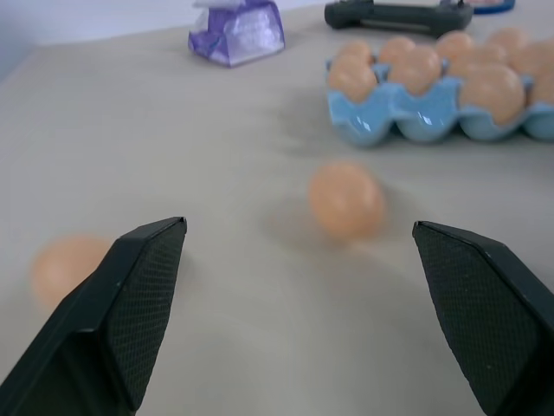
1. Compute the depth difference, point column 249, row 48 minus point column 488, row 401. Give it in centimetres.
around 39.6 cm
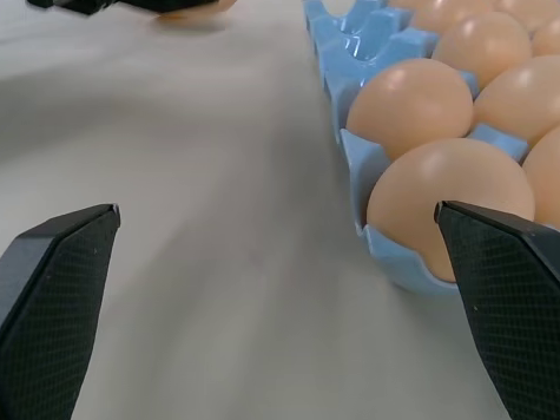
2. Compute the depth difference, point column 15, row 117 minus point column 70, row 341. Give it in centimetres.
around 15.7 cm
